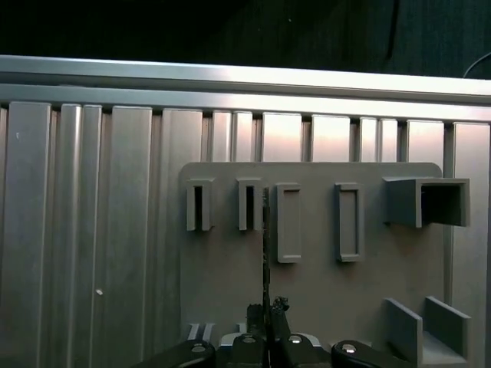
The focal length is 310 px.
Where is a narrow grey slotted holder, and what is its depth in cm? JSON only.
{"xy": [357, 226], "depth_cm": 22.7}
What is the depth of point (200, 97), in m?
0.239
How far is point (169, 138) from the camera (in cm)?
23.8
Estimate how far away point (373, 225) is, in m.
0.238
